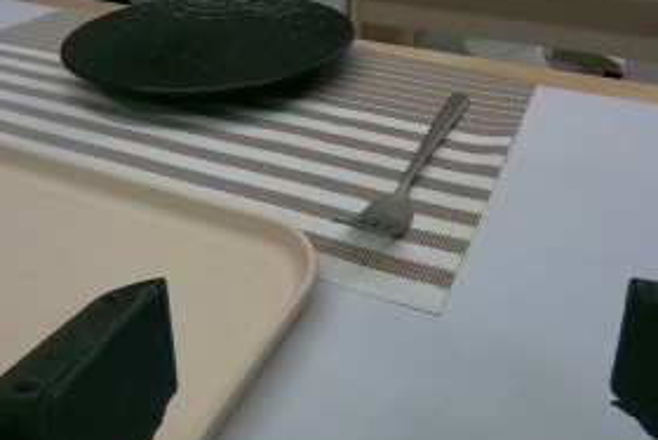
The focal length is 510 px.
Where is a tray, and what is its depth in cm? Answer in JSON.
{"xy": [24, 231], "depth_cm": 23.0}
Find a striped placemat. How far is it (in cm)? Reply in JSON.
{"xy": [294, 154], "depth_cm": 28.6}
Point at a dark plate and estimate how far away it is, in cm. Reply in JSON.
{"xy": [222, 43], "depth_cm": 39.6}
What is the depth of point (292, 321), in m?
0.18
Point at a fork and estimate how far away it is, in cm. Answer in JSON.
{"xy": [384, 220], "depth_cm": 23.9}
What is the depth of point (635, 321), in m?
0.09
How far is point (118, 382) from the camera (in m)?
0.07
